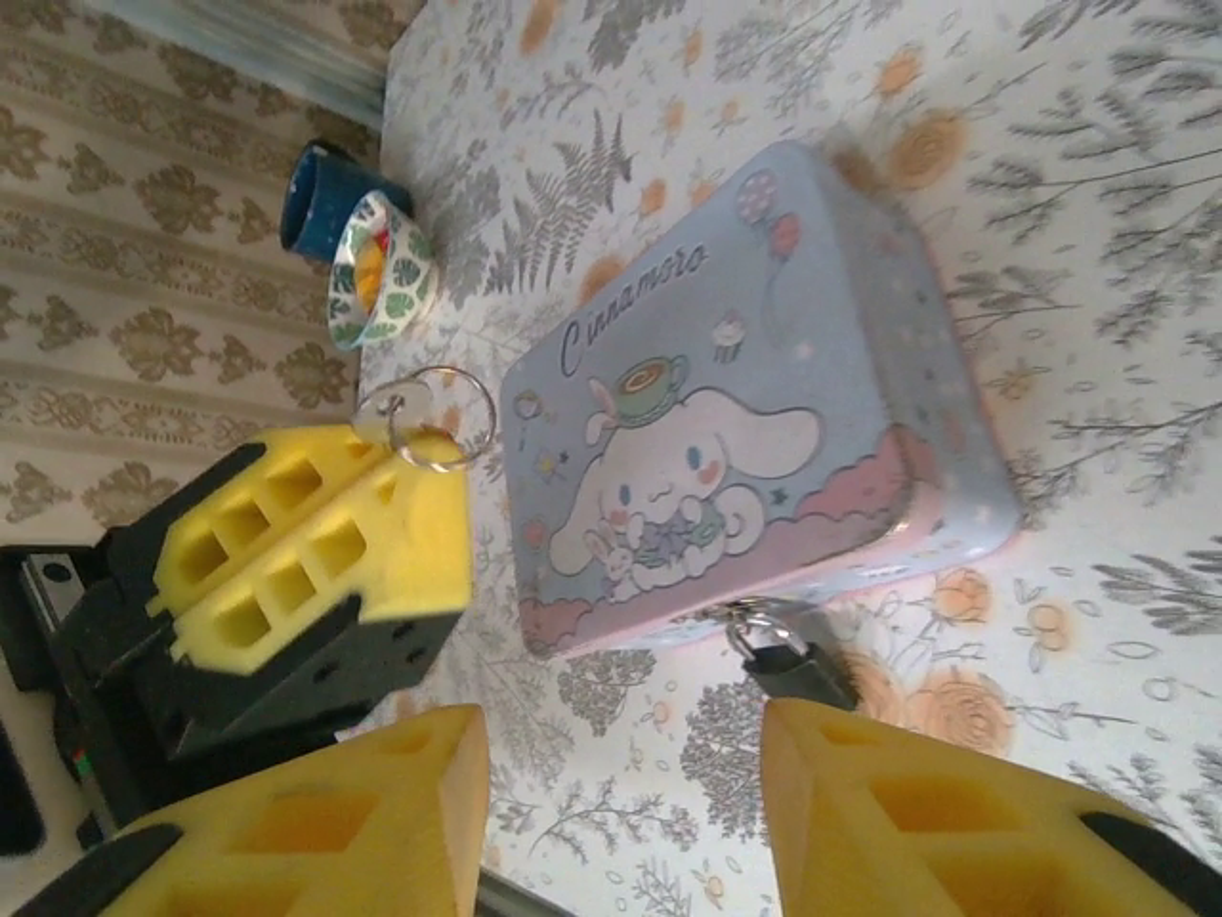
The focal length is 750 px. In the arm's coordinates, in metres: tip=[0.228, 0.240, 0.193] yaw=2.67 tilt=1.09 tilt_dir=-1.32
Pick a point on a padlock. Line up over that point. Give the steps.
Padlock: at (787, 660)
Going straight down, the gripper lands at: (1144, 698)
Offset right in the image ≈ -0.096 m
Offset up in the image ≈ 0.013 m
Image right, in the arm's axes = (cos(yaw), sin(yaw)) = (cos(2.67), sin(2.67)) = (-0.891, 0.454)
Image up, in the arm's axes = (-sin(yaw), cos(yaw)) = (-0.454, -0.891)
Move = offset right × image right + offset up × image up = -0.096 × (-0.891, 0.454) + 0.013 × (-0.454, -0.891) = (0.080, -0.055) m
Goal = tip + move = (0.228, 0.240) + (0.080, -0.055) = (0.308, 0.185) m
Length of the move = √(0.080² + (-0.055)²) = 0.097 m
Already lined up (within 0.02 m)? 0.097 ≥ 0.02, so no
